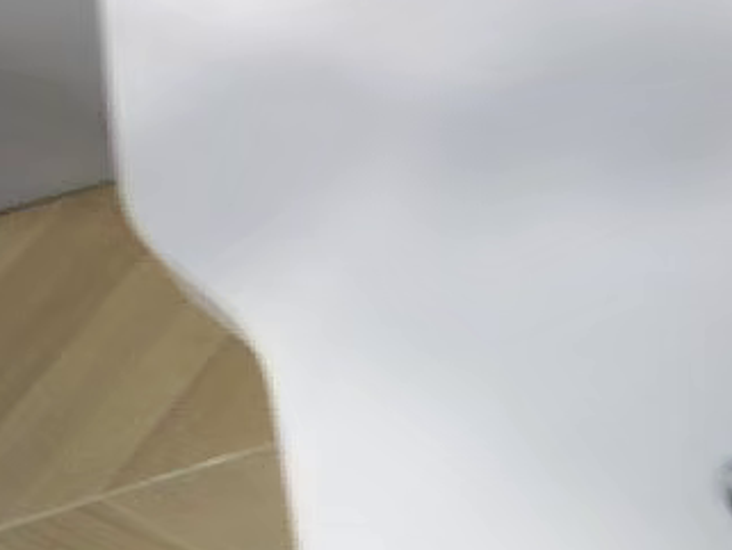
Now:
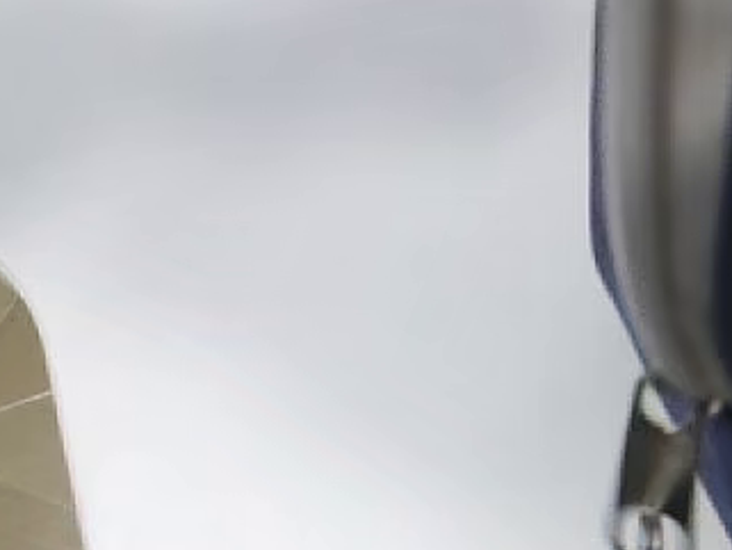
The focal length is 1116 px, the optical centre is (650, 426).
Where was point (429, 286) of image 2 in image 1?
[645, 342]
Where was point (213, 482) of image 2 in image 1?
[429, 532]
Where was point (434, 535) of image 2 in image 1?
out of view
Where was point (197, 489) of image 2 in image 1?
[414, 538]
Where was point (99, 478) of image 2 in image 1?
[320, 523]
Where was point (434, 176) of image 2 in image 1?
[650, 234]
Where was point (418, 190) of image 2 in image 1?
[634, 247]
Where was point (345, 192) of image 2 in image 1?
[562, 250]
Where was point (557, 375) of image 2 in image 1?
out of view
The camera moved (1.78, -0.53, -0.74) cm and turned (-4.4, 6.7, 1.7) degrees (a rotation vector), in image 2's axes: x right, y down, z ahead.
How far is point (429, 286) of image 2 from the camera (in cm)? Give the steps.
Same point in image 1: (645, 342)
Lens distortion: small
Without the rotation = (645, 342) rotated by (4.4, -6.7, -1.7) degrees = (509, 256)
Parallax in x = 509 - 429 = 80 px
Pixels from centre = 509 - 650 = -141 px
Depth = (focal length * move right - pixels from centre * move ahead) / parallax = (1116 * 1.78 - (-141) * (-0.74)) / 80 = (1986.48 - 104.34) / 80 = 1882.14 / 80 = 23.5 cm
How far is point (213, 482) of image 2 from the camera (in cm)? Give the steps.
Same point in image 1: (429, 532)
Lens distortion: small
Without the rotation = (429, 532) rotated by (4.4, -6.7, -1.7) degrees = (293, 456)
Parallax in x = 293 - 213 = 80 px
Pixels from centre = 293 - 650 = -357 px
Depth = (focal length * move right - pixels from centre * move ahead) / parallax = (1116 * 1.78 - (-357) * (-0.74)) / 80 = (1986.48 - 264.18) / 80 = 1722.3 / 80 = 21.5 cm
